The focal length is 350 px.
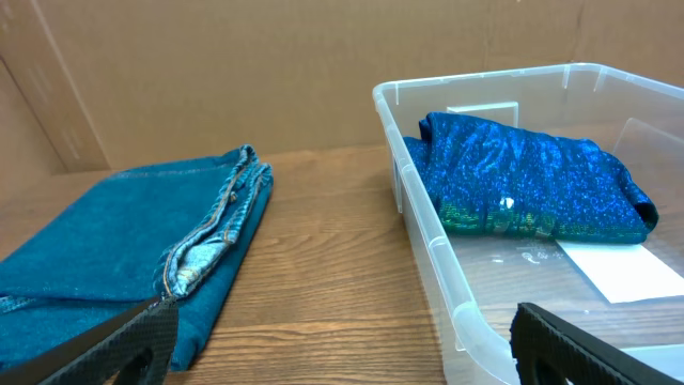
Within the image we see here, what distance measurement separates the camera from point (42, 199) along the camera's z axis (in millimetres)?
572

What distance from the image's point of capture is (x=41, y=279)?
0.330 meters

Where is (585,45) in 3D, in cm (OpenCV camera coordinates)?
(38.7, -23.7, 54.9)

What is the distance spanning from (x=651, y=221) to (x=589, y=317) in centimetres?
13.5

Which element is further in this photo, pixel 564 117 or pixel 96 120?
pixel 96 120

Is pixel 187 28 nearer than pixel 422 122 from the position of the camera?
No

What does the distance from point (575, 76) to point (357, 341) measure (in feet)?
1.341

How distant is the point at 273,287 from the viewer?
339mm

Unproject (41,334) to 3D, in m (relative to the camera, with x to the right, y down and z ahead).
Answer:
(-0.239, 0.111, 0.272)

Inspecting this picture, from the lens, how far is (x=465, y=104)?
1.455 feet

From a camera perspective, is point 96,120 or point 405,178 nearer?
point 405,178

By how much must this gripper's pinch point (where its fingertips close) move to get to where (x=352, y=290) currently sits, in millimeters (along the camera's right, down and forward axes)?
(10, 56, 229)

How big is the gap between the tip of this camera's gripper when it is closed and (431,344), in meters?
0.203

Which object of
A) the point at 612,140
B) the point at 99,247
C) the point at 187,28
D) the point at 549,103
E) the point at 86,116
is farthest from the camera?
the point at 86,116

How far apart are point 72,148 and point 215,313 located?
1.798 feet

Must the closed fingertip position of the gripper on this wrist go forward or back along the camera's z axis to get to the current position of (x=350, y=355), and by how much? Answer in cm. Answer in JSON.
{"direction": "forward", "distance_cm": 17.1}

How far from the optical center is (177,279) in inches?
10.70

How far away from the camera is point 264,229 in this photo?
1.403ft

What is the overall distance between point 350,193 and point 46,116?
0.563m

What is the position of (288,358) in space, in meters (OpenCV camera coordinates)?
(-0.043, 0.129, 0.270)

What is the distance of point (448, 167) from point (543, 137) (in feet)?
0.413

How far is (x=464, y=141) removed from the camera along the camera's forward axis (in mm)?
381

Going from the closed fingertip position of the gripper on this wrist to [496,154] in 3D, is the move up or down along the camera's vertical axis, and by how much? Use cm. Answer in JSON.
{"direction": "up", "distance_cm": 7.6}

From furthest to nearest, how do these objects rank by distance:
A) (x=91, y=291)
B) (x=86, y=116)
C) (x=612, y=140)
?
(x=86, y=116) > (x=612, y=140) > (x=91, y=291)

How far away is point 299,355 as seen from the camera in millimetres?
271

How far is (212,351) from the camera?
0.282 m

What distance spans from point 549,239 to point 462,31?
0.355m
